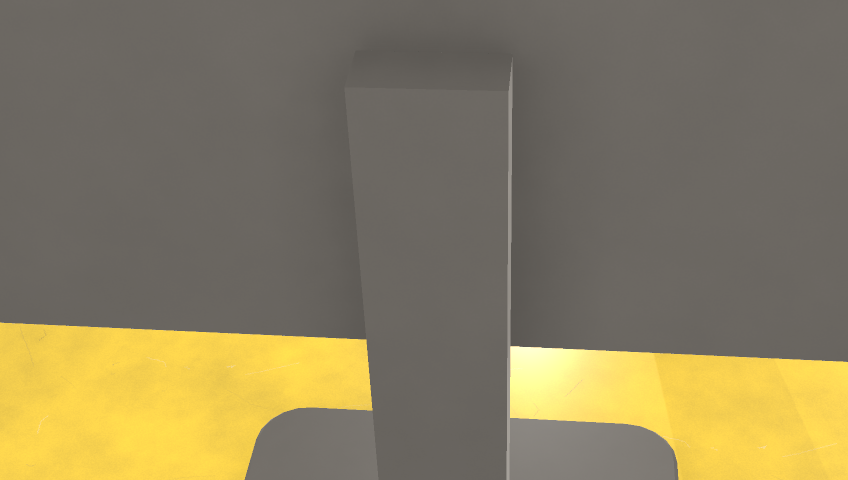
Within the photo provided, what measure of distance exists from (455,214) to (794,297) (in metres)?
0.142

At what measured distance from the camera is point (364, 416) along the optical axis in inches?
26.57

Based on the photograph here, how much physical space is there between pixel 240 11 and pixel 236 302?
136mm

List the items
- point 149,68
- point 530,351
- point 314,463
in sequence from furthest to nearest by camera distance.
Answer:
point 530,351 > point 314,463 > point 149,68

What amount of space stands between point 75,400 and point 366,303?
11.56 inches

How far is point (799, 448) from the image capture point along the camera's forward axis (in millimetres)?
659

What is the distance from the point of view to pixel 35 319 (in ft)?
1.776

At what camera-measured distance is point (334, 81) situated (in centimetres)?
45.2

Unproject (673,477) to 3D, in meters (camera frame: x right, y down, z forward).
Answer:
(0.126, 0.120, 0.633)

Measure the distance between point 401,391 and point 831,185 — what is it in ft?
0.602

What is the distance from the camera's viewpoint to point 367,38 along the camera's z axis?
1.441ft

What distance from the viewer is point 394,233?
1.500 ft

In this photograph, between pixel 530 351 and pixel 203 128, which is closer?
pixel 203 128

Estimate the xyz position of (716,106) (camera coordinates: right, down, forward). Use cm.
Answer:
(10.2, -4.7, 44.1)

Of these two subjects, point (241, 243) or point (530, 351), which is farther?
point (530, 351)

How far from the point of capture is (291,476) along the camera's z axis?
25.32 inches

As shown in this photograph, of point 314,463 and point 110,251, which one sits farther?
point 314,463

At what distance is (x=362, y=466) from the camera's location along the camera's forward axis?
0.647 m

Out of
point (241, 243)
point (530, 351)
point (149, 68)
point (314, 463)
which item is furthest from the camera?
point (530, 351)

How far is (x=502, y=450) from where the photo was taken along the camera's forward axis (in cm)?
52.1

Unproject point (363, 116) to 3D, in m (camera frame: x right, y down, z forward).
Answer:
(-0.021, -0.042, 0.428)

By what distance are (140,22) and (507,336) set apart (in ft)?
0.587

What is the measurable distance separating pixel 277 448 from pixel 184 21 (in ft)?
0.935
